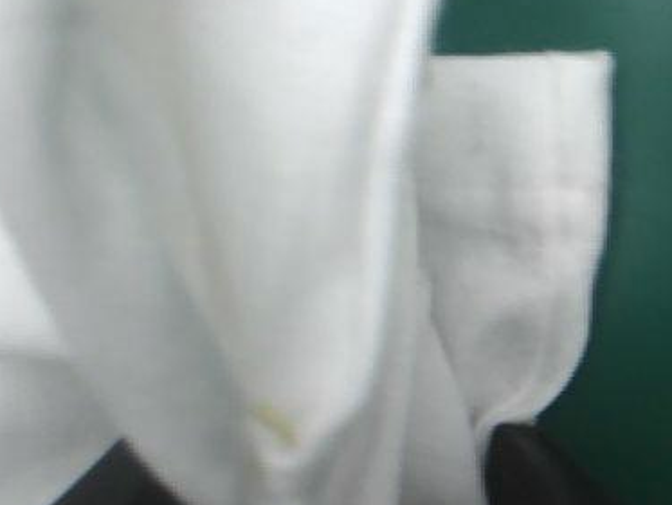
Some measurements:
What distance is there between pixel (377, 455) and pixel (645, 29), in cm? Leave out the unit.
6.5
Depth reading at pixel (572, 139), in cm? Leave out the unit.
11.1
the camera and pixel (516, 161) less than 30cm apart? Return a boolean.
true
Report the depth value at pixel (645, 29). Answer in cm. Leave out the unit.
10.5
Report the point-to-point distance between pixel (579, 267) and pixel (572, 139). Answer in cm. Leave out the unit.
1.6
